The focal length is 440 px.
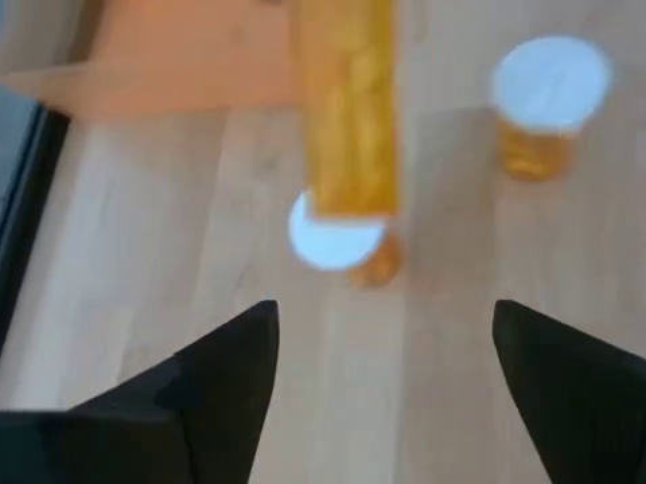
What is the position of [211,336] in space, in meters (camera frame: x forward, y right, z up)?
(0.086, -0.021, -0.018)

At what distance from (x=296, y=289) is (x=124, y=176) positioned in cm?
17.3

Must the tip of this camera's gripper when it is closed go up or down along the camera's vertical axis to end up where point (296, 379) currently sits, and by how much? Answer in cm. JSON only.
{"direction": "down", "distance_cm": 5.9}

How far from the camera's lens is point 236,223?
11.57 inches

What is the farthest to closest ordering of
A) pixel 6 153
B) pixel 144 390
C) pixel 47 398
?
pixel 6 153
pixel 47 398
pixel 144 390

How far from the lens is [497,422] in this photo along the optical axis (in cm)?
20.8

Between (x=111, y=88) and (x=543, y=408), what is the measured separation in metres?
0.329

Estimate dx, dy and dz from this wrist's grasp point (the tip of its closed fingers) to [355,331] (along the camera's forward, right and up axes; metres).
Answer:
(0.137, 0.002, -0.030)

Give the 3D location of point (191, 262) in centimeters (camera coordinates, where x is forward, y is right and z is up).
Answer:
(29.8, -8.8, -1.4)

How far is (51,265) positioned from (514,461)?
1.116 feet

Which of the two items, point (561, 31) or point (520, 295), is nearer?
point (520, 295)

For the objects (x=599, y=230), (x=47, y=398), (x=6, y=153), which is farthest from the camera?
(x=6, y=153)

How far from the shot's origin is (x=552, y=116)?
0.175 metres

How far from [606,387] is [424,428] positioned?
0.171 m

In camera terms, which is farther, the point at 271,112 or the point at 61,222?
the point at 61,222

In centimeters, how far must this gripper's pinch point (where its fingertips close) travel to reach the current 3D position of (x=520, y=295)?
14.1

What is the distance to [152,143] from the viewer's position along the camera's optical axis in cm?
34.0

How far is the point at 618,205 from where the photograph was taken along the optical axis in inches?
8.44

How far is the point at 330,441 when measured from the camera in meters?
0.234

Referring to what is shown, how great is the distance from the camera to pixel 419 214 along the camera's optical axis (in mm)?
251

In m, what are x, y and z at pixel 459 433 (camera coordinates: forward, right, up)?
(0.212, 0.068, -0.096)

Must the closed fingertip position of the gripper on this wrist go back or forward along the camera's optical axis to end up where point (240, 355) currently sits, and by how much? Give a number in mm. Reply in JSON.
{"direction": "back", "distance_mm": 29}

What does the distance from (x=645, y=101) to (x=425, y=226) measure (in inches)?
5.31

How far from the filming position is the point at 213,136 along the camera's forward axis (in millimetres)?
321

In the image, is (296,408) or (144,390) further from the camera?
(296,408)

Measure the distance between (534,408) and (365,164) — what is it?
2.39 inches

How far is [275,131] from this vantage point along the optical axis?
0.996 feet
